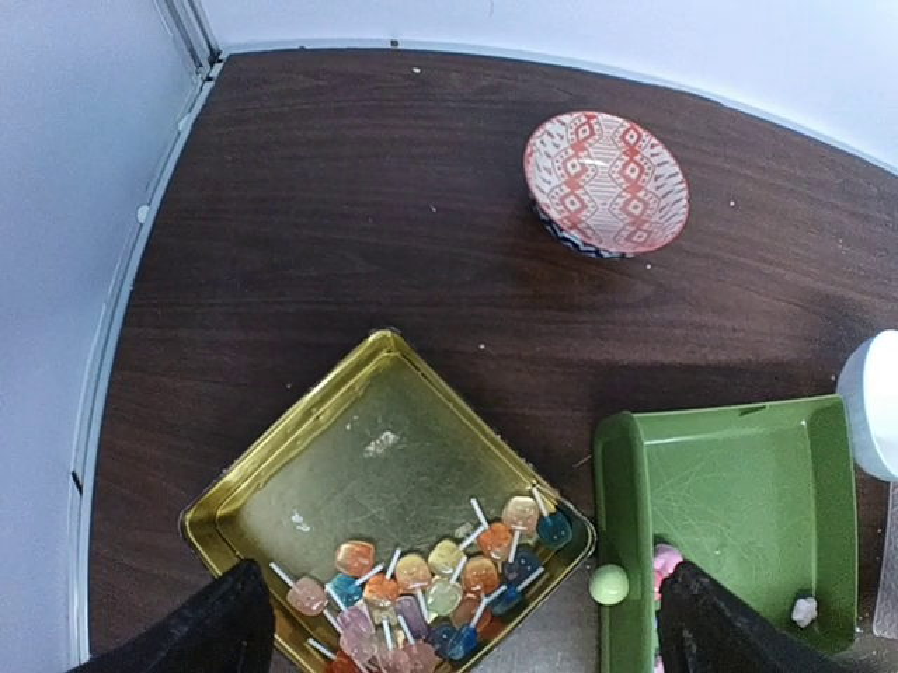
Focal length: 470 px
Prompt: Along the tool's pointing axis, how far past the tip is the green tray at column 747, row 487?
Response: 164mm

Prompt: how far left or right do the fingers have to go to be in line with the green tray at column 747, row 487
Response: 205mm right

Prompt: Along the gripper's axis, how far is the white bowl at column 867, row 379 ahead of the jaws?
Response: 164mm

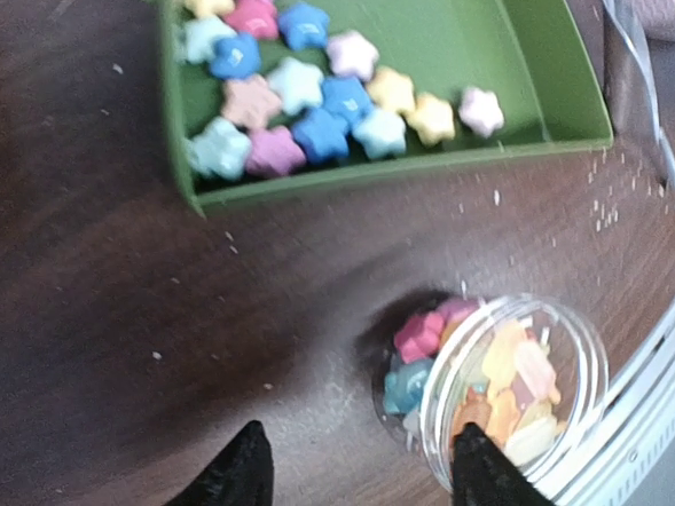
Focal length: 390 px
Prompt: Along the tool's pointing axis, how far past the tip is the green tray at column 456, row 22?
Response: 162mm

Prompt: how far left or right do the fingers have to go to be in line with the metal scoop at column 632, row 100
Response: 167mm right

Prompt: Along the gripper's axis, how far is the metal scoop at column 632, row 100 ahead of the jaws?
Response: 145mm

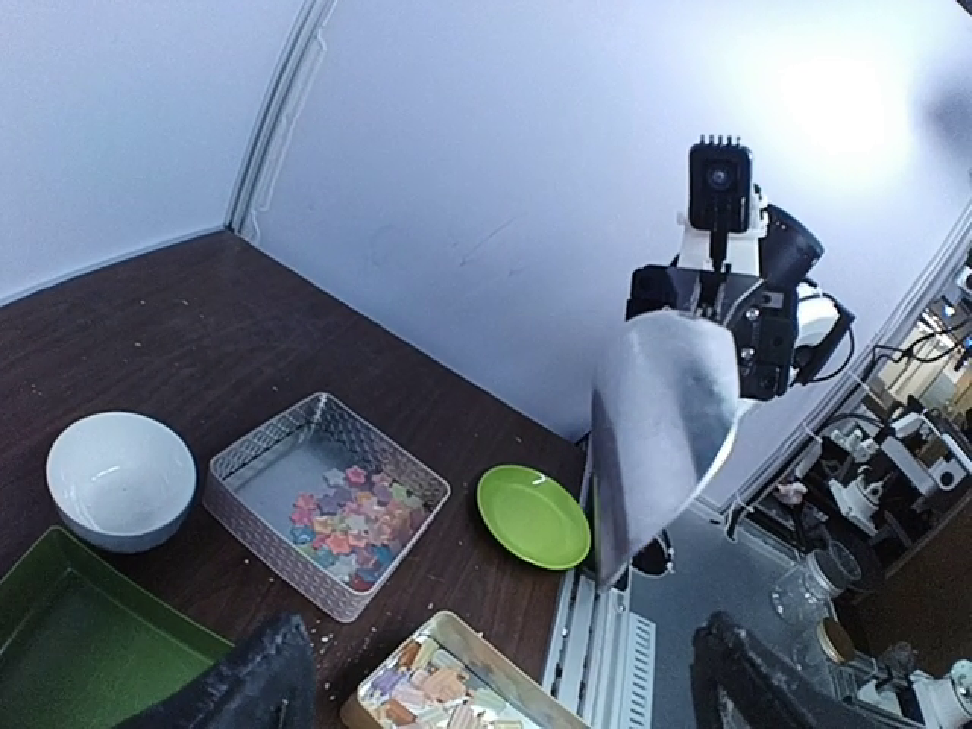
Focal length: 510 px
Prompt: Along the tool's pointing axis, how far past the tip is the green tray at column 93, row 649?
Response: 78mm

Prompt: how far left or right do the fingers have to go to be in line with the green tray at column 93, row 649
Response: 280mm left

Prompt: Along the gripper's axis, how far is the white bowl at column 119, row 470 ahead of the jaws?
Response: 208mm

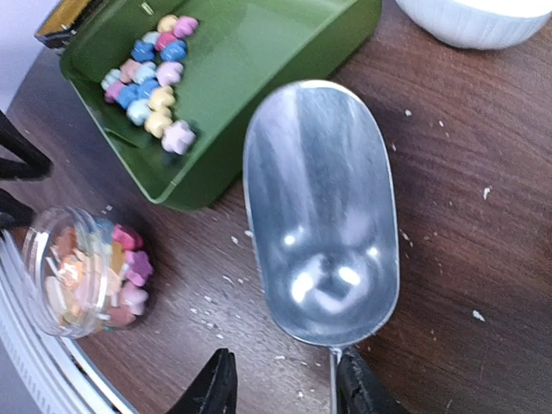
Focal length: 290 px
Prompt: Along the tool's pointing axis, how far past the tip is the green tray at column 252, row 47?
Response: 173mm

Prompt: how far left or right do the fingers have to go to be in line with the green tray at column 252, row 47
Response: 24mm left

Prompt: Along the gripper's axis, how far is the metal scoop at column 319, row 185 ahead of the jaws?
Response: 45mm

